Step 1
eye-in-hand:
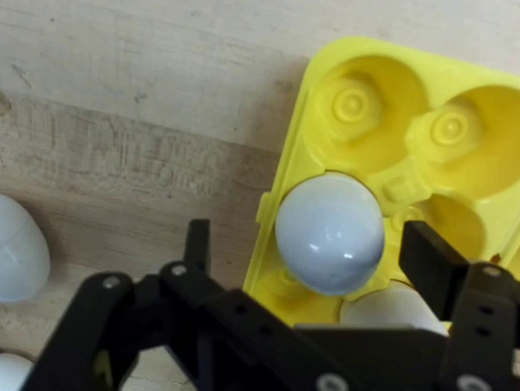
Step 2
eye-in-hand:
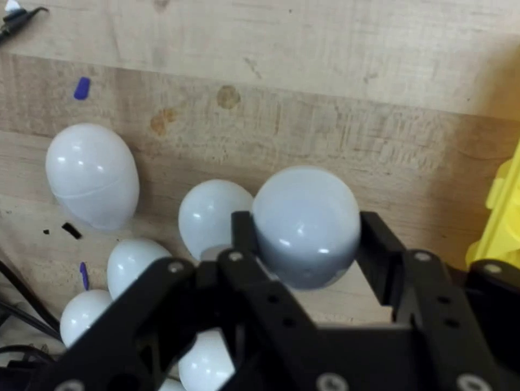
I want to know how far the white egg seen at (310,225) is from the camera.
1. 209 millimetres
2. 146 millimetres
2
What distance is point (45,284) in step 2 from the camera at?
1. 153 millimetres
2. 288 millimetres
2
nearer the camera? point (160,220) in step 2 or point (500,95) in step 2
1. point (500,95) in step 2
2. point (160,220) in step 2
1
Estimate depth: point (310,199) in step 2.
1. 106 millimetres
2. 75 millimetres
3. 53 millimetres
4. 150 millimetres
4
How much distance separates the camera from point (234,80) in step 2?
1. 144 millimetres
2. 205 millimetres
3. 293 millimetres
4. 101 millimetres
2
